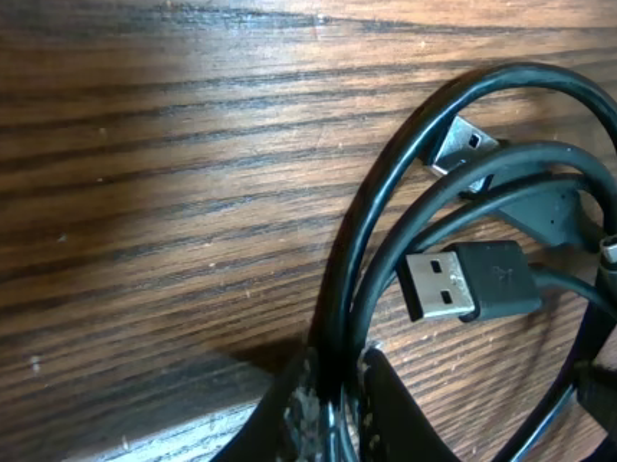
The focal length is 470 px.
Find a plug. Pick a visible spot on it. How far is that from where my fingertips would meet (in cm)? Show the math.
Where the fingertips would meet: pixel (340, 369), depth ~ 9.5 cm
Plug: pixel (469, 282), depth ~ 9.1 cm
Ahead = object depth - fingertip depth = 9.1 - 9.5 = -0.4 cm
Right of the fingertips ~ 2.5 cm
Down from the fingertips ~ -1.8 cm
Straight-line distance = sqrt(ahead**2 + right**2 + down**2) = sqrt((-0.4)**2 + 2.5**2 + (-1.8)**2) = 3.1 cm
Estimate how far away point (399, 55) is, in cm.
8.7
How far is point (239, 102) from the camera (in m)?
0.075
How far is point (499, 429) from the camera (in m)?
0.139
